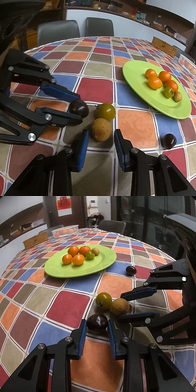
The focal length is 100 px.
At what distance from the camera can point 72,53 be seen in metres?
0.304

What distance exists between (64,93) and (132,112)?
0.378 ft

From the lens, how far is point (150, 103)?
0.157 m

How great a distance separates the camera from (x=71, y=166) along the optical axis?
61 millimetres

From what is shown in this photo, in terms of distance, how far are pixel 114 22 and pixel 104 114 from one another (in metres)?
1.408

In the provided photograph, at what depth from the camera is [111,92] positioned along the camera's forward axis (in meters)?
0.192

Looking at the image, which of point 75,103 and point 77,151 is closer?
point 77,151

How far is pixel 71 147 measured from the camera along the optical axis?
83 millimetres

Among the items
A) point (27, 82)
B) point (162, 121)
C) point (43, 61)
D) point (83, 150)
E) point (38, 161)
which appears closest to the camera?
point (38, 161)

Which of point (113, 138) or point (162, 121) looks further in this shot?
point (162, 121)

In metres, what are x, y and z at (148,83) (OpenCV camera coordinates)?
(0.120, -0.035, 0.213)

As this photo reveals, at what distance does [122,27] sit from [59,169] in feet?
5.342

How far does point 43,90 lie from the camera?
11.7 centimetres

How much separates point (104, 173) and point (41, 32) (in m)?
0.935

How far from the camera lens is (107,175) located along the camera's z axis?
0.091 m

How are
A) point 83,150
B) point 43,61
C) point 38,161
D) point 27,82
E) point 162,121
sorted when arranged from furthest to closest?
point 43,61 → point 162,121 → point 27,82 → point 83,150 → point 38,161

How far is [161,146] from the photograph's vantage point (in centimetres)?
12.2

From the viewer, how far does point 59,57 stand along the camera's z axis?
0.281 metres

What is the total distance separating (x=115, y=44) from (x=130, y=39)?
33.6 centimetres

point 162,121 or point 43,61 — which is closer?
point 162,121

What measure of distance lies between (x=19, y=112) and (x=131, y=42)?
70.3 centimetres

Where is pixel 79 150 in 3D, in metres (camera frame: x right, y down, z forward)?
(-0.017, 0.046, 0.077)

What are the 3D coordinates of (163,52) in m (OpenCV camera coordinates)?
(0.577, -0.420, 0.668)
